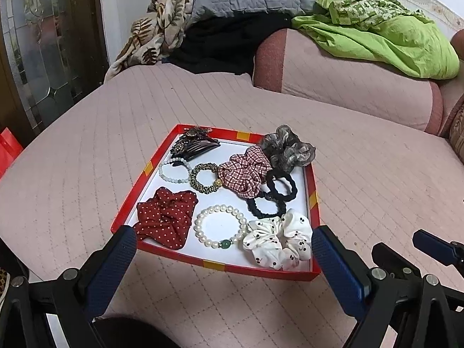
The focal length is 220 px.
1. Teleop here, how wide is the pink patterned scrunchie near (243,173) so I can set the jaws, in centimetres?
~8.2 cm
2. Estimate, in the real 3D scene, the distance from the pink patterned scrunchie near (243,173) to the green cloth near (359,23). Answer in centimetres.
~70.9 cm
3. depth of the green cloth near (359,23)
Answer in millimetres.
~536 mm
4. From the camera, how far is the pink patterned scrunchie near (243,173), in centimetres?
~32.7 cm
